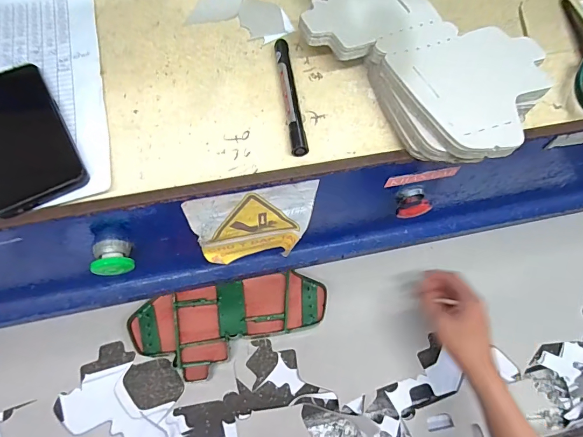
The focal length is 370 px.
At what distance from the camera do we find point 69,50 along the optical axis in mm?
396

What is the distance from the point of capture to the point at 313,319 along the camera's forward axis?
1.843ft

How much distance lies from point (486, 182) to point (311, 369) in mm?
362

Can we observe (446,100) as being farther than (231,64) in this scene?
No

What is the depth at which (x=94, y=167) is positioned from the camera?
0.33m

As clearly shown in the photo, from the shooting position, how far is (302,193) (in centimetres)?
36.8

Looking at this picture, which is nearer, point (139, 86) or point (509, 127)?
point (509, 127)

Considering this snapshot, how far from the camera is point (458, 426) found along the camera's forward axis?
54.2 cm

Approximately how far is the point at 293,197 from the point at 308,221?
53 millimetres

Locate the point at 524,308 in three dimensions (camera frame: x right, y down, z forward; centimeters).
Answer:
(45.0, 17.4, 71.1)

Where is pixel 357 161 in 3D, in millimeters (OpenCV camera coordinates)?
(61, -53, 341)

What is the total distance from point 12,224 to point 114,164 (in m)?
0.09

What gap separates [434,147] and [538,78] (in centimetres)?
13.1

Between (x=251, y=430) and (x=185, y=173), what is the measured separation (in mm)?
391

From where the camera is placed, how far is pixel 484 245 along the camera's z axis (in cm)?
82.3

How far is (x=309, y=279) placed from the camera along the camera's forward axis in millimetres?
596

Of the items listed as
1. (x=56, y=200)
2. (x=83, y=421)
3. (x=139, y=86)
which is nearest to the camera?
(x=56, y=200)

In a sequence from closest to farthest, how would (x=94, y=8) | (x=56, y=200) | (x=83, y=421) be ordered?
(x=56, y=200) → (x=94, y=8) → (x=83, y=421)

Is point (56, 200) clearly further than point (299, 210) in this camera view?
No

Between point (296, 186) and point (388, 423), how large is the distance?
0.40 m

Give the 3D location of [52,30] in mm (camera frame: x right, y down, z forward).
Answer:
(-264, -207, 407)

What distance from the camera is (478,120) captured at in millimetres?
320

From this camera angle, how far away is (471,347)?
0.45 meters
